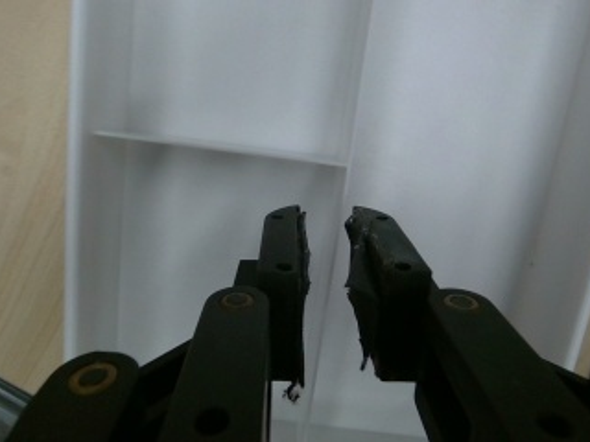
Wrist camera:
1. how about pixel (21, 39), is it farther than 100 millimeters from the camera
yes
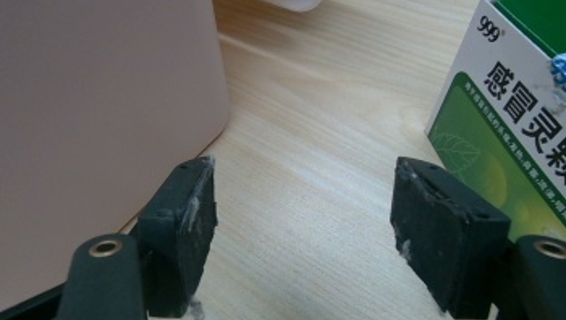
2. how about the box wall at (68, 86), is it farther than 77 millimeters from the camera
yes
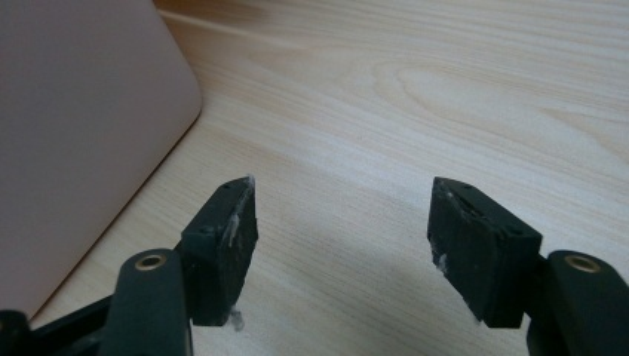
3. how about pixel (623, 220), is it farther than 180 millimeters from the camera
no
